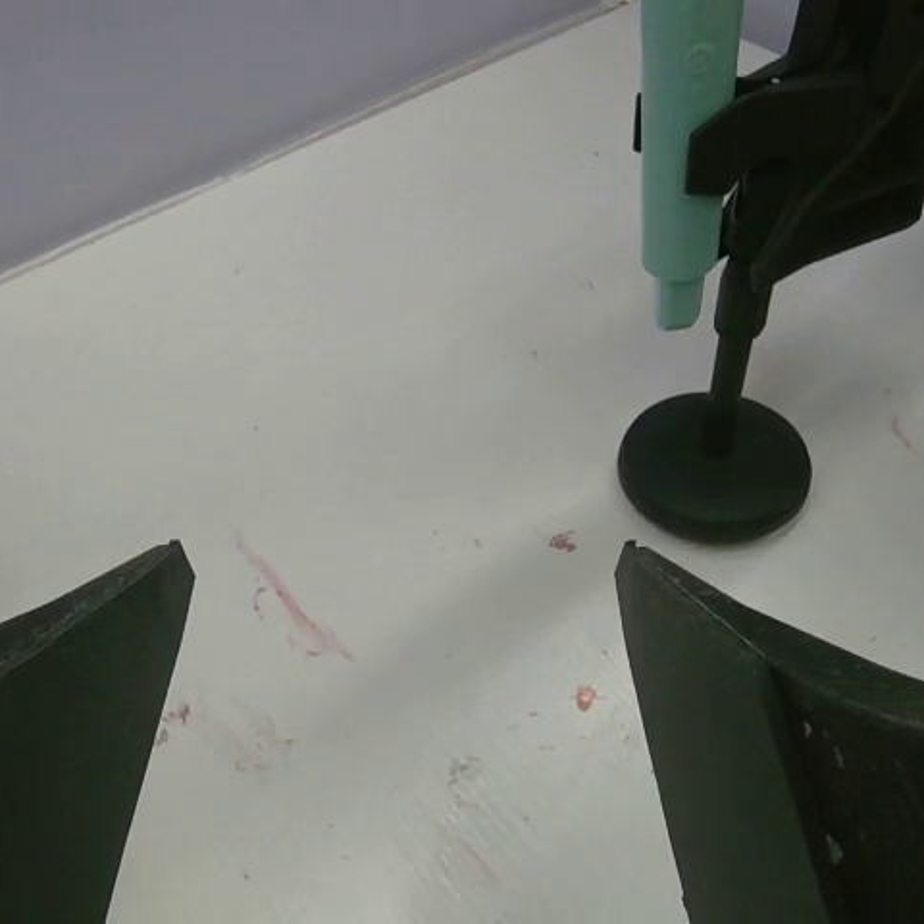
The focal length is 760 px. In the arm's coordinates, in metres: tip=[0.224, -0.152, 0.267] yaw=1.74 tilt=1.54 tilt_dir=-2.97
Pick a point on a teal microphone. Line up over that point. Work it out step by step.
Teal microphone: at (692, 37)
Spot straight below the gripper: (458, 849)
Error right in the picture ≈ 0.097 m
Error up in the picture ≈ 0.198 m
Picture right, in the arm's axes = (cos(yaw), sin(yaw)) = (cos(1.74), sin(1.74)) = (-0.168, 0.986)
Picture up, in the arm's axes = (-sin(yaw), cos(yaw)) = (-0.986, -0.168)
Move = error right × picture right + error up × picture up = 0.097 × (-0.168, 0.986) + 0.198 × (-0.986, -0.168) = (-0.212, 0.062) m
Goal = tip + move = (0.224, -0.152) + (-0.212, 0.062) = (0.012, -0.090) m
Length of the move = √((-0.212)² + 0.062²) = 0.221 m
Lined up to begin with (within 0.02 m)? 0.221 ≥ 0.02, so no
